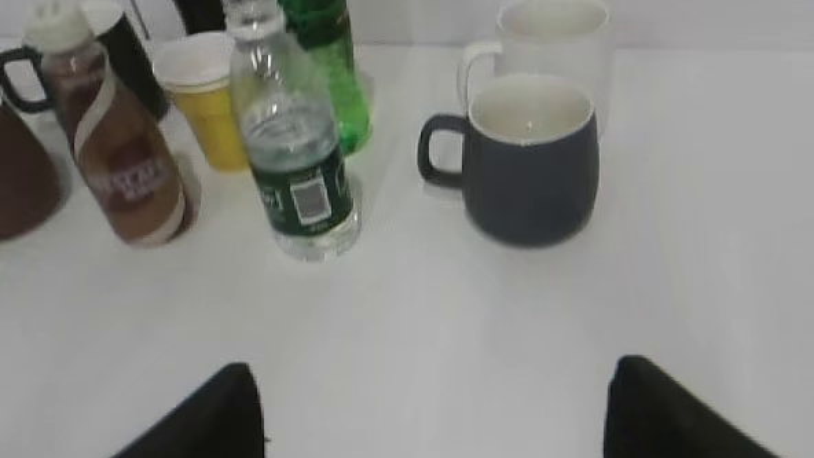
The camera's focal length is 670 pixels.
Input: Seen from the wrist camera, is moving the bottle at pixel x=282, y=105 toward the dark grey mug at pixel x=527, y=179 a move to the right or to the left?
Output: right
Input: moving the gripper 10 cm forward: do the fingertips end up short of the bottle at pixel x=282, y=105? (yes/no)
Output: yes
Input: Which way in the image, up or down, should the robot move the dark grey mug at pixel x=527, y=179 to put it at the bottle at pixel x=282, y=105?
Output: up
